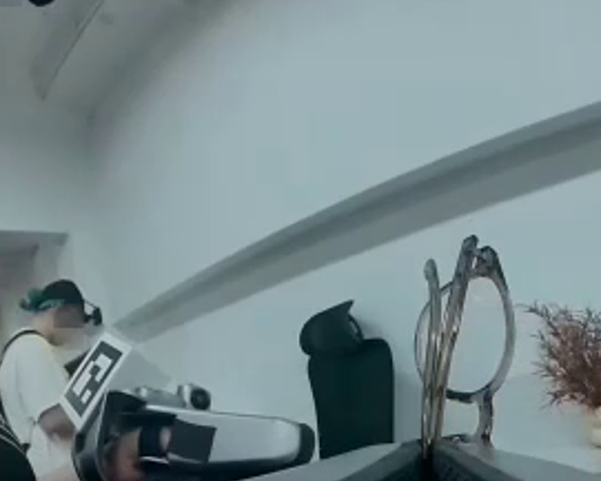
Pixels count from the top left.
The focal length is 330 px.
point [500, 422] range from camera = 60.9 cm
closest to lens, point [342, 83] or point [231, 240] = Point [342, 83]
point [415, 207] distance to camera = 110.9 cm
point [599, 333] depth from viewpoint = 35.6 cm
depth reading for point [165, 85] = 191.7 cm
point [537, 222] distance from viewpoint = 84.5 cm
